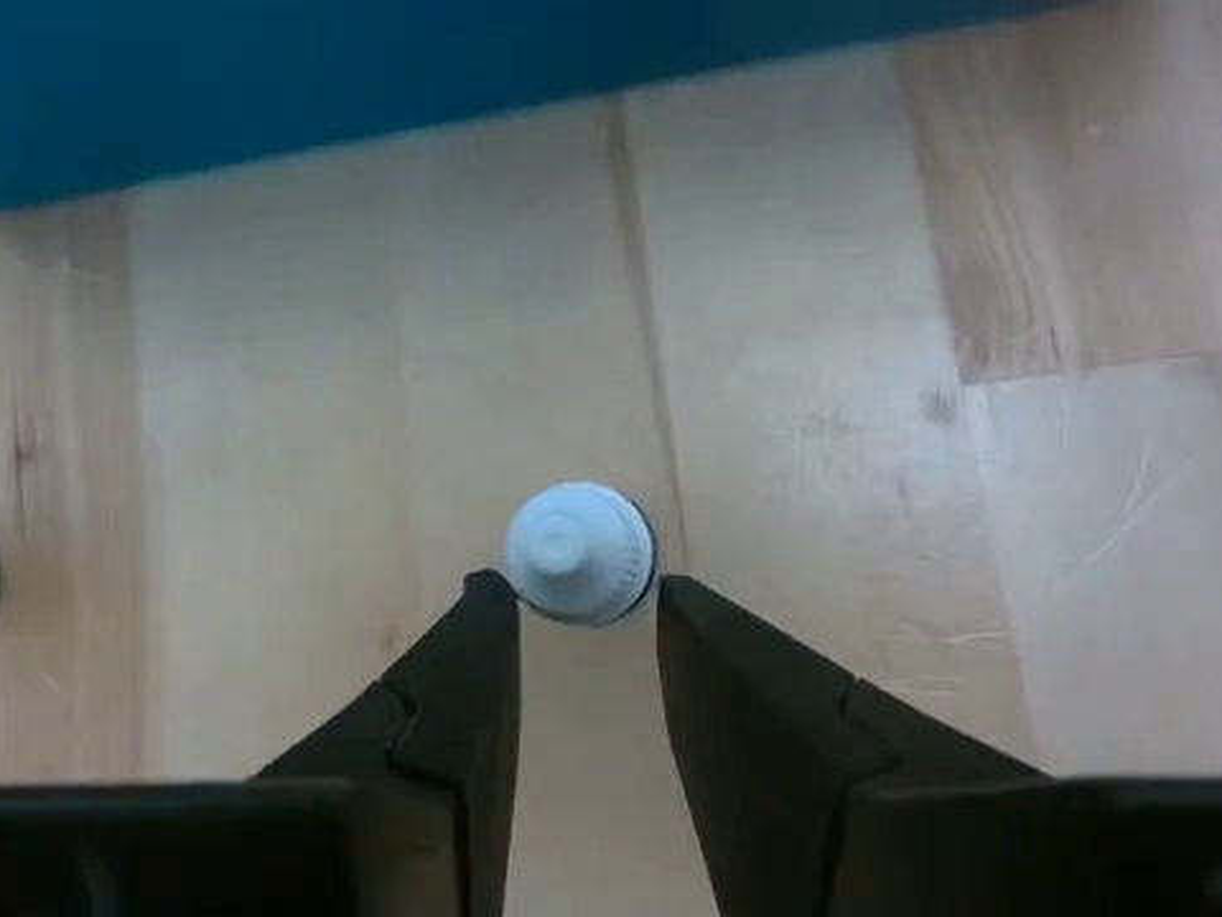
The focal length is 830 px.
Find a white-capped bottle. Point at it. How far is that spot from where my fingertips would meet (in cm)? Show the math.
Where the fingertips would meet: at (589, 606), depth ≈ 10.9 cm
White-capped bottle: at (579, 554), depth ≈ 10.5 cm
Forward = object depth − fingertip depth = 10.5 − 10.9 = -0.4 cm
Right of the fingertips ≈ -0.2 cm
Down from the fingertips ≈ -0.7 cm
Straight-line distance = √(forward² + right² + down²) = √((-0.4)² + (-0.2)² + (-0.7)²) = 0.8 cm
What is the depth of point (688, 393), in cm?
13.2
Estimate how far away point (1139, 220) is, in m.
0.122
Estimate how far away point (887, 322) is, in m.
0.127
